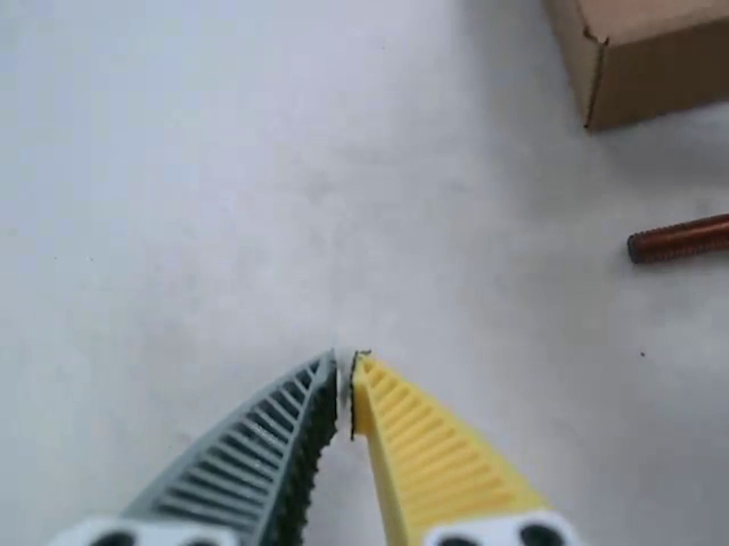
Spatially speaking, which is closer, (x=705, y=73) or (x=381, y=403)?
(x=381, y=403)

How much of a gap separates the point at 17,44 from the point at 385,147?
0.245 m

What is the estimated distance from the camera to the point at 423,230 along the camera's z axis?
0.579 feet

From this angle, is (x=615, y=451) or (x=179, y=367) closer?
(x=615, y=451)

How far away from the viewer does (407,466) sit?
9.3 cm

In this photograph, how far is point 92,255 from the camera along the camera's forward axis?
8.55 inches

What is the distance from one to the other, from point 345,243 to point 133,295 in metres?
0.089

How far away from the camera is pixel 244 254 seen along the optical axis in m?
0.195

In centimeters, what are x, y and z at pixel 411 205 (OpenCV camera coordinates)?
(1.6, -2.4, 18.1)

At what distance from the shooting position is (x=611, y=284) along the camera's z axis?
152 millimetres

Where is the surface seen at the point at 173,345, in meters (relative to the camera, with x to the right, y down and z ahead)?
(-0.070, 0.026, 0.189)

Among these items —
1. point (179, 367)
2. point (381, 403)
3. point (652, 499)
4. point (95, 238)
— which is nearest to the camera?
point (381, 403)

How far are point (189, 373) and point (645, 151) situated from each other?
0.556 feet

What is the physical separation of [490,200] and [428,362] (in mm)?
58

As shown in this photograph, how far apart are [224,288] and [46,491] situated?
0.314 ft

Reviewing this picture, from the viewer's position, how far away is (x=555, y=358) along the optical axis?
0.149m

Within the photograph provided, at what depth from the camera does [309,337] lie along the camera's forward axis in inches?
6.87

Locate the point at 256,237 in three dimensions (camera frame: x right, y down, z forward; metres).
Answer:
(-0.041, -0.014, 0.196)

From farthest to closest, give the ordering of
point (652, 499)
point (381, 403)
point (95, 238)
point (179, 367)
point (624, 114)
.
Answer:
point (95, 238), point (179, 367), point (624, 114), point (652, 499), point (381, 403)

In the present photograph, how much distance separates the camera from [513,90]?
18.6 centimetres

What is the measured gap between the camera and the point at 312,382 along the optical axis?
114mm

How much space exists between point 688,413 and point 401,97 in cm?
14.2

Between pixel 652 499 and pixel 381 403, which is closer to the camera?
pixel 381 403
